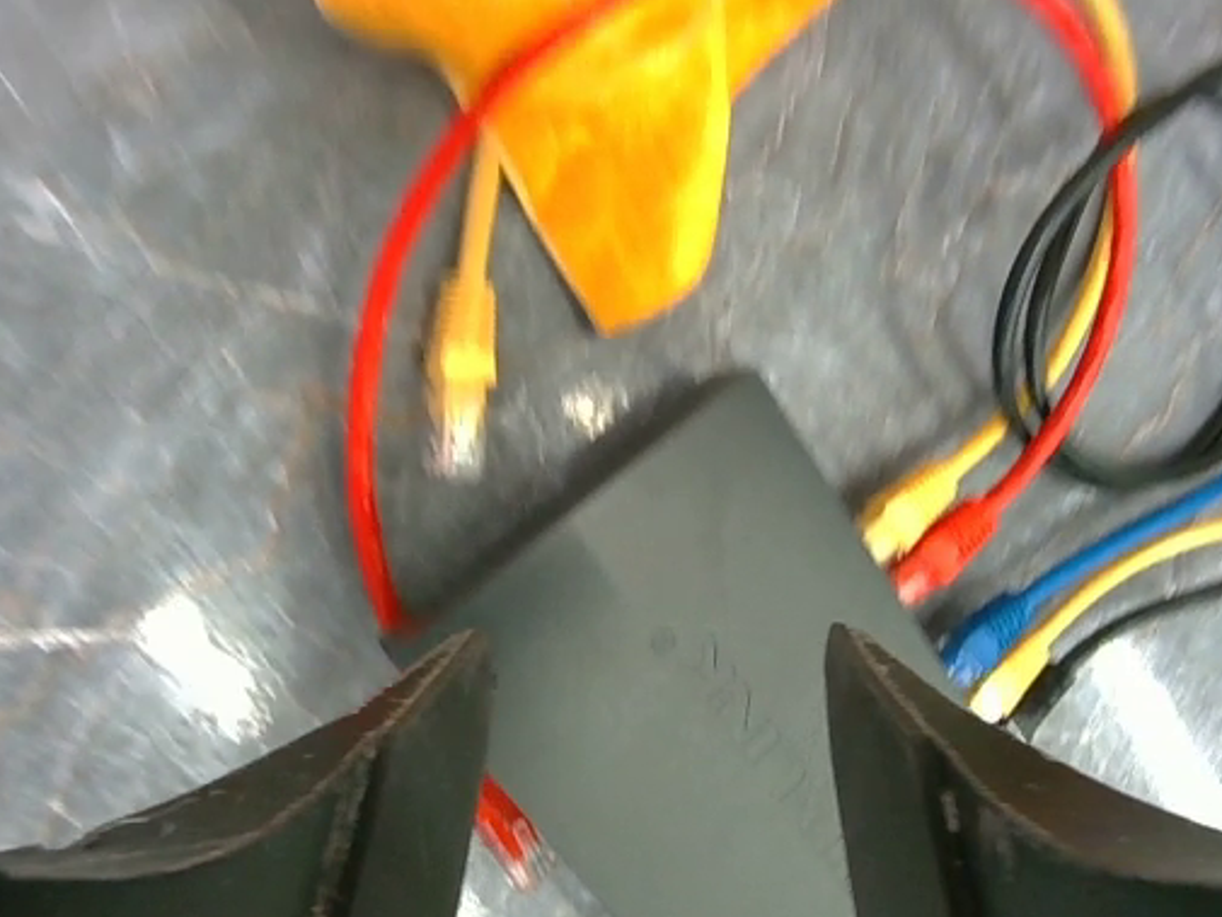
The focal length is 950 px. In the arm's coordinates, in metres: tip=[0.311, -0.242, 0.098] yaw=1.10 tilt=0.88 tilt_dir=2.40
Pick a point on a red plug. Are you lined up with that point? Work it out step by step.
Red plug: at (969, 526)
Going straight down, the gripper lands at: (579, 613)
Gap right in the image ~ 0.103 m
Gap up in the image ~ 0.016 m
Image right, in the arm's axes = (cos(yaw), sin(yaw)) = (cos(1.10), sin(1.10)) = (0.454, 0.891)
Image up, in the arm's axes = (-sin(yaw), cos(yaw)) = (-0.891, 0.454)
Move = gap right * image right + gap up * image up = 0.103 * (0.454, 0.891) + 0.016 * (-0.891, 0.454) = (0.033, 0.099) m
Goal = tip + move = (0.311, -0.242) + (0.033, 0.099) = (0.344, -0.143) m
Length of the move = sqrt(0.033**2 + 0.099**2) = 0.104 m
Lined up (within 0.02 m)? 0.104 >= 0.02, so no
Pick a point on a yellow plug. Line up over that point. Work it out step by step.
Yellow plug: at (920, 497)
Going straight down, the gripper lands at: (579, 613)
Gap right in the image ~ 0.090 m
Gap up in the image ~ 0.024 m
Image right, in the arm's axes = (cos(yaw), sin(yaw)) = (cos(1.10), sin(1.10)) = (0.454, 0.891)
Image up, in the arm's axes = (-sin(yaw), cos(yaw)) = (-0.891, 0.454)
Move = gap right * image right + gap up * image up = 0.090 * (0.454, 0.891) + 0.024 * (-0.891, 0.454) = (0.019, 0.091) m
Goal = tip + move = (0.311, -0.242) + (0.019, 0.091) = (0.330, -0.151) m
Length of the move = sqrt(0.019**2 + 0.091**2) = 0.093 m
Lined up to begin with (within 0.02 m)? 0.093 >= 0.02, so no
